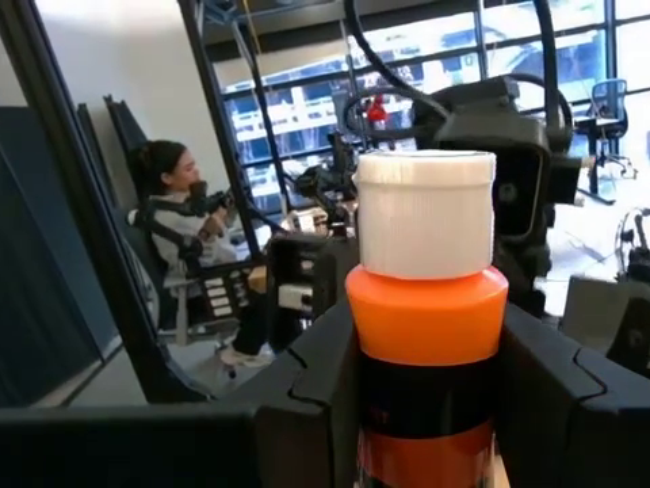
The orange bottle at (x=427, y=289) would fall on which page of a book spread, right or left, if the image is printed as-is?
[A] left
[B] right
B

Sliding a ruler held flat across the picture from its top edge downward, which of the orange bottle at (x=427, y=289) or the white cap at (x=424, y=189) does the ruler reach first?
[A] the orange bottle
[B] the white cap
B

